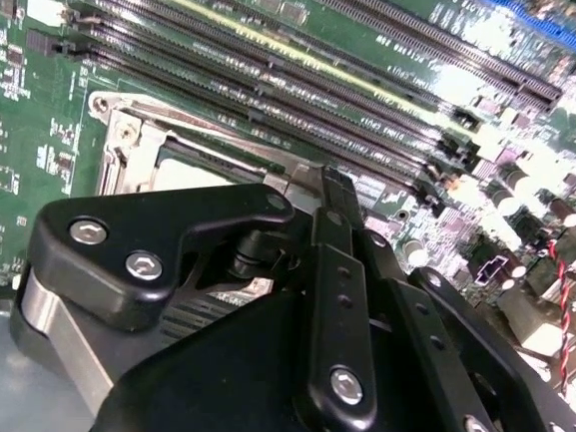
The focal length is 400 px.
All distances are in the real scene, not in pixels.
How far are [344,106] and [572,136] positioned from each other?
0.286 feet

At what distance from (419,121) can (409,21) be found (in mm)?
36

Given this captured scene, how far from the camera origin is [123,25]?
132 millimetres

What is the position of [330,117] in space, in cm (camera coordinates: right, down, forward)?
(1.6, -3.6, 14.5)

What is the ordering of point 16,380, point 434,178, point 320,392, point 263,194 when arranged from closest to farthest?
point 320,392, point 263,194, point 434,178, point 16,380

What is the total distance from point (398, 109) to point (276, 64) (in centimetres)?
4.7

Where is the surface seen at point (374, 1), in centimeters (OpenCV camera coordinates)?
(2.6, -6.5, 11.9)

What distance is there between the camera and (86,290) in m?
0.07

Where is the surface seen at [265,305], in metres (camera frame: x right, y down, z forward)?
(-0.005, 0.019, 0.082)

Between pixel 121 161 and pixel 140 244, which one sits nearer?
pixel 140 244

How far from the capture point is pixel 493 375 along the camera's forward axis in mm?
95

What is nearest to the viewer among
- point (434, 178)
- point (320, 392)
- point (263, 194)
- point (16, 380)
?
point (320, 392)

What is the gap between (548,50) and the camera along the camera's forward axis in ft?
0.43

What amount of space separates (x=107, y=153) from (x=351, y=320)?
12.0cm

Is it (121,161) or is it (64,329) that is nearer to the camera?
(64,329)

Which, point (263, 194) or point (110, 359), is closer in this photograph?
point (110, 359)

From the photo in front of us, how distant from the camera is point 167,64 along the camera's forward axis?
139 mm

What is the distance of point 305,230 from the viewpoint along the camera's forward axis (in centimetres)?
11.9

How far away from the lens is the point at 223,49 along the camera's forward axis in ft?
0.44

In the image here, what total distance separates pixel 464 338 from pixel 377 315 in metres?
0.03

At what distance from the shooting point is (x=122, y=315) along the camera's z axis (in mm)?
70

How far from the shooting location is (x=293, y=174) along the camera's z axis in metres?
0.16

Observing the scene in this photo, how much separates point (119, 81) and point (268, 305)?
0.11m
